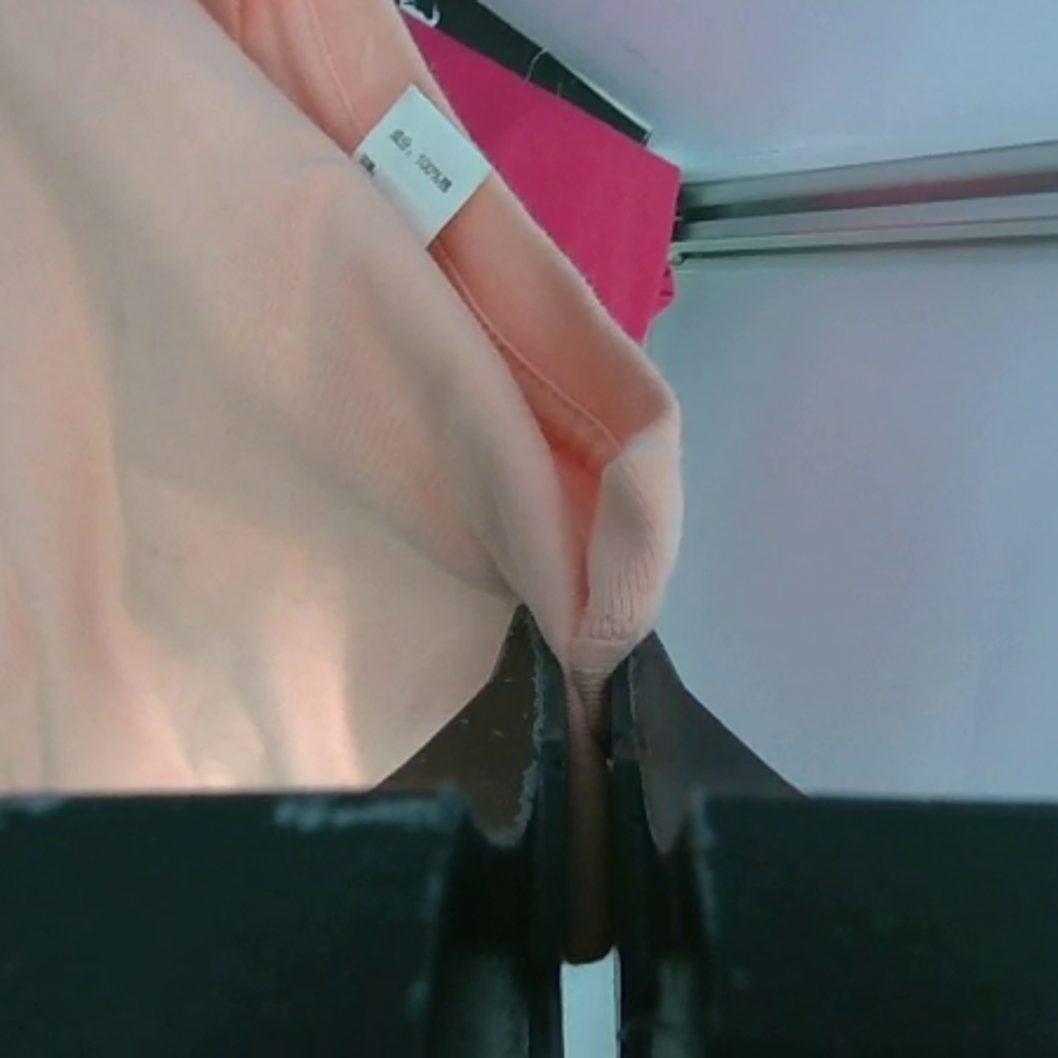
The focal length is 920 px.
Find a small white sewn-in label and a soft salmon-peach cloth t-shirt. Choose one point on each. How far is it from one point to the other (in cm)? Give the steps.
Small white sewn-in label: at (424, 163), depth: about 15.2 cm
Soft salmon-peach cloth t-shirt: at (191, 447), depth: about 16.8 cm
Difference across the image: about 6.5 cm
Depth difference = 16.8 - 15.2 = 1.6 cm
Distance = sqrt(difference across the image^2 + depth difference^2) = sqrt(6.5^2 + 1.6^2) = 6.7 cm
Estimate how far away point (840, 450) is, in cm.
37.3
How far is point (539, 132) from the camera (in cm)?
33.2
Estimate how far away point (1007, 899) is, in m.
0.03
